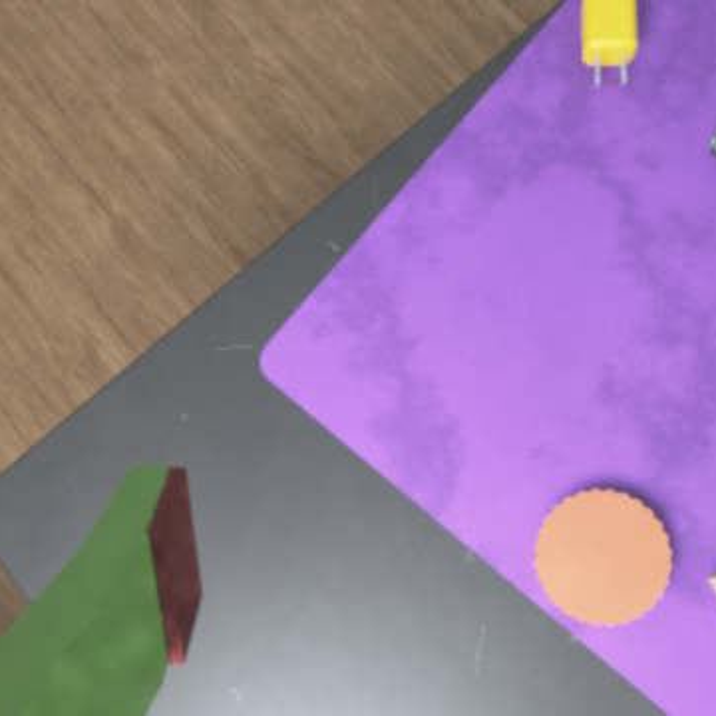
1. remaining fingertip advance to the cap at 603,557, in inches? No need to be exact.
About 10 inches, forward only.
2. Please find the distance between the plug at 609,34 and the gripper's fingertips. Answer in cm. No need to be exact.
Around 41 centimeters, I'd say.
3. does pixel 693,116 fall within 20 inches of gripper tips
yes
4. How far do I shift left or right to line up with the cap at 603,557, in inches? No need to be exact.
Maybe 3 inches right.
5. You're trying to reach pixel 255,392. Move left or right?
It's left for pixel 255,392.
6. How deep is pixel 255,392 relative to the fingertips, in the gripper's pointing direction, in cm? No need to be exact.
Still 32 centimeters.
